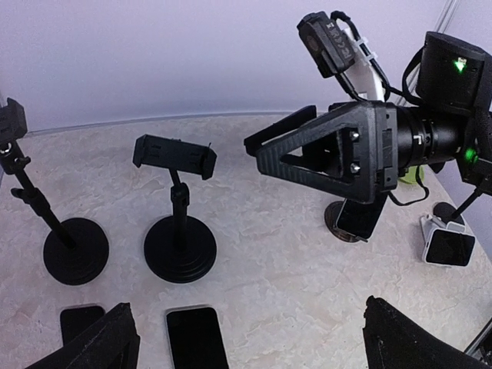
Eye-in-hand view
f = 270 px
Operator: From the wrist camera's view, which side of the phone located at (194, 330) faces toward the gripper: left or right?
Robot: right
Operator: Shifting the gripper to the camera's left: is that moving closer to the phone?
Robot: yes
